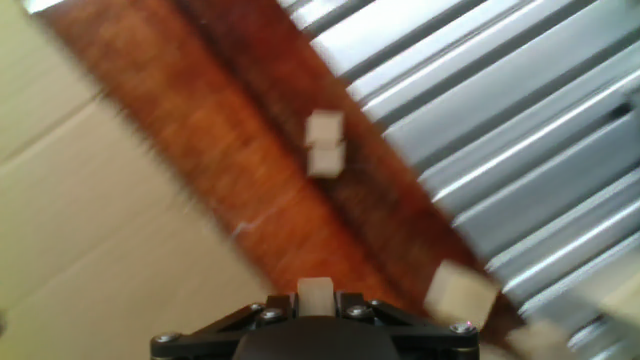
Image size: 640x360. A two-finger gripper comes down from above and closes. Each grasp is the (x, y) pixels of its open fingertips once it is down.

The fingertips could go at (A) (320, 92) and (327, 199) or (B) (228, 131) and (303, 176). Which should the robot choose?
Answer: A

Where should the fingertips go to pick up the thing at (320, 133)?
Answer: [[290, 146], [355, 145]]

